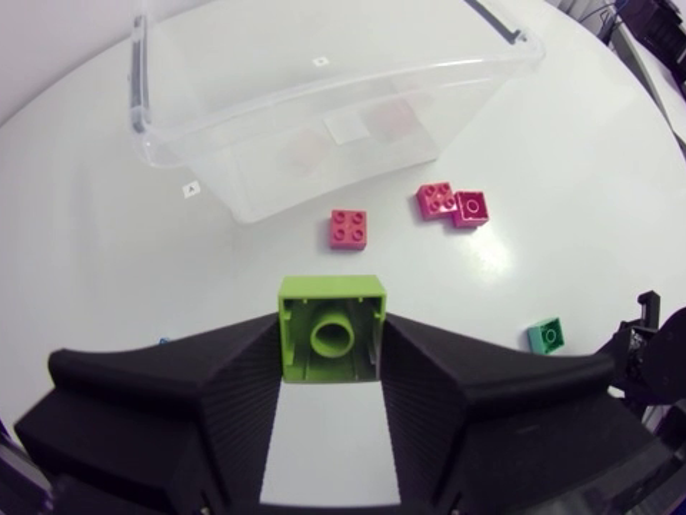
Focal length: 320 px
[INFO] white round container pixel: No white round container in this image
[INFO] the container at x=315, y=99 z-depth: 13.9 cm
